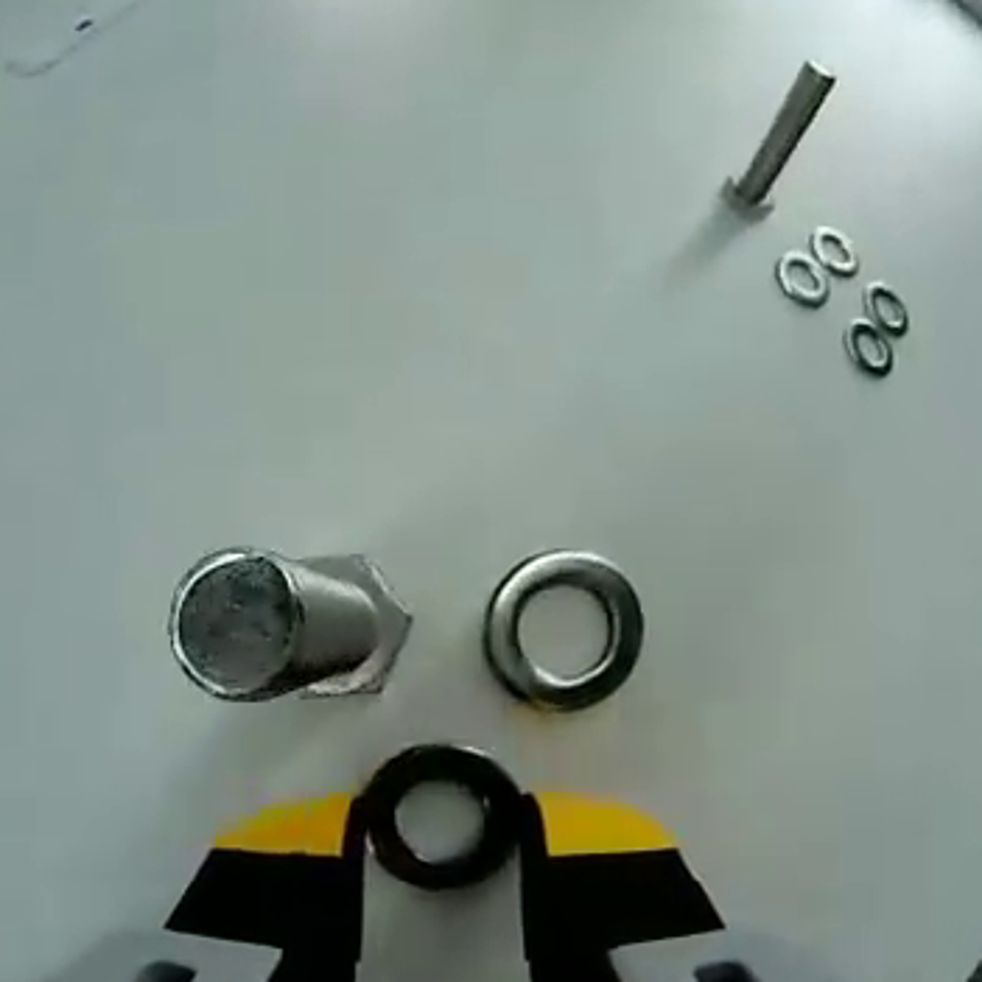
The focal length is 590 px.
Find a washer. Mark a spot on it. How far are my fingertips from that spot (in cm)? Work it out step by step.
Where the fingertips would meet: at (424, 769), depth ≈ 12.4 cm
Washer: at (583, 572), depth ≈ 12.9 cm
Ahead = object depth - fingertip depth = 12.9 - 12.4 = 0.5 cm
Right of the fingertips ≈ 3.5 cm
Down from the fingertips ≈ -4.4 cm
Distance = sqrt(ahead^2 + right^2 + down^2) = sqrt(0.5^2 + 3.5^2 + (-4.4)^2) = 5.6 cm
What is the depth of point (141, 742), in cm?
13.0
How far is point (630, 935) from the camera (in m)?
0.06
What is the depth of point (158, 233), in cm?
15.2
